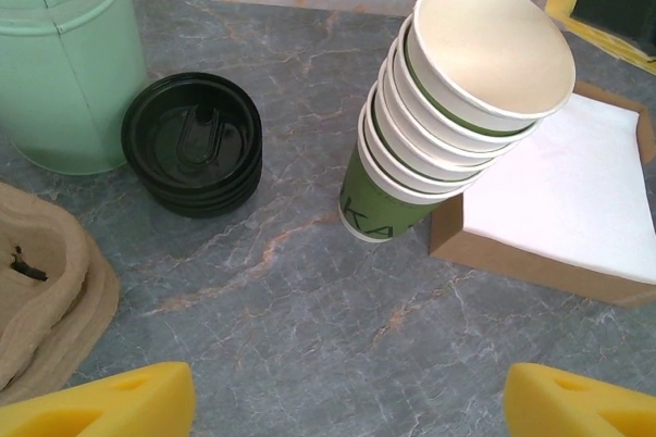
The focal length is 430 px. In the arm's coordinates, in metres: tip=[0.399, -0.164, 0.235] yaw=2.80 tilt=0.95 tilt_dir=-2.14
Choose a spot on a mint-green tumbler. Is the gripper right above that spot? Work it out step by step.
Mint-green tumbler: at (71, 53)
Going straight down, the gripper lands at: (254, 417)
Gap right in the image ≈ -0.126 m
Gap up in the image ≈ 0.174 m
Image right, in the arm's axes = (cos(yaw), sin(yaw)) = (cos(2.80), sin(2.80)) = (-0.942, 0.335)
Image up, in the arm's axes = (-sin(yaw), cos(yaw)) = (-0.335, -0.942)
Move = gap right × image right + gap up × image up = -0.126 × (-0.942, 0.335) + 0.174 × (-0.335, -0.942) = (0.060, -0.206) m
Target = tip + move = (0.399, -0.164) + (0.060, -0.206) = (0.459, -0.370) m
Length of the move = √(0.060² + (-0.206)²) = 0.215 m
Lined up (within 0.02 m)? 0.215 ≥ 0.02, so no
